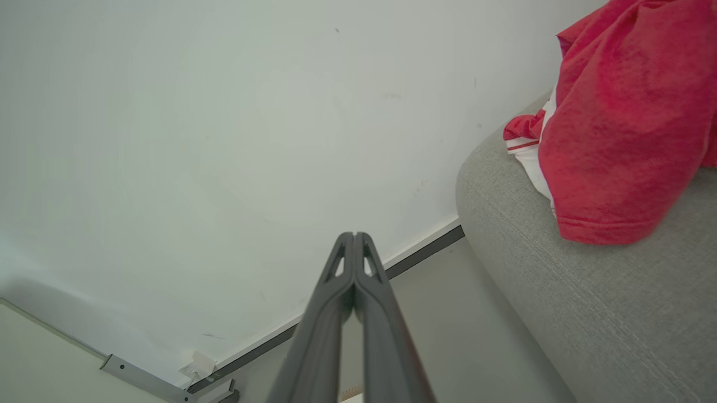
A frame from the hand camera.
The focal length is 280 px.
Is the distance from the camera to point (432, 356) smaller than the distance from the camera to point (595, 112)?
no
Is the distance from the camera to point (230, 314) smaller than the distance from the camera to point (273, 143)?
no
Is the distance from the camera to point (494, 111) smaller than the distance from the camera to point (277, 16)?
no
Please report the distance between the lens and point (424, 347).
627 mm
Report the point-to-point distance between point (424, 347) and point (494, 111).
565 mm
